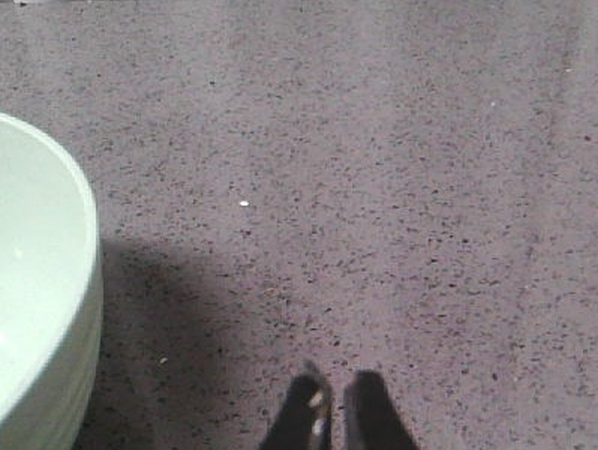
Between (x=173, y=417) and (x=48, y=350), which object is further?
(x=173, y=417)

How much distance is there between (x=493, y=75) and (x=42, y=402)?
354mm

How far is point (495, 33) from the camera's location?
0.492 meters

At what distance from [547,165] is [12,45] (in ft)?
1.200

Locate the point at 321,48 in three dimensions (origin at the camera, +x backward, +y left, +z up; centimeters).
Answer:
(-49.2, -1.5, 11.8)

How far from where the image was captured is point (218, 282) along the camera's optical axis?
1.079 feet

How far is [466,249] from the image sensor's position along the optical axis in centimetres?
33.5

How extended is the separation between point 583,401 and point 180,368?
0.508ft

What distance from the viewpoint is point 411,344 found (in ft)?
0.970

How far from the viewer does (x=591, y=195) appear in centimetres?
35.7

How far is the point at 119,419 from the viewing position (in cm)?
27.7

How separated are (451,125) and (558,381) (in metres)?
0.179

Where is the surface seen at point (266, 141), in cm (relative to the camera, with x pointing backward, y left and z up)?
(-41.2, 1.8, 4.7)

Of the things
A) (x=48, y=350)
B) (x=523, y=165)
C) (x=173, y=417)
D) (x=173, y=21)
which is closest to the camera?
(x=48, y=350)

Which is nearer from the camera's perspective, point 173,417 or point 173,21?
point 173,417

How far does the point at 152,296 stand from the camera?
326 mm

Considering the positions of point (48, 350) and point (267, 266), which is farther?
point (267, 266)

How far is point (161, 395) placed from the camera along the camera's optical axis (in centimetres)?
28.4

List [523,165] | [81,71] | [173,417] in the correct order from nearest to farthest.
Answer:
[173,417], [523,165], [81,71]

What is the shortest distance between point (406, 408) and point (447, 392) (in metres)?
0.017

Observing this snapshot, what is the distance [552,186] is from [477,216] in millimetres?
45

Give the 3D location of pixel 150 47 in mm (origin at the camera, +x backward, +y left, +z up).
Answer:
(-504, 100, 121)

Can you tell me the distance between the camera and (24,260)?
0.286 meters
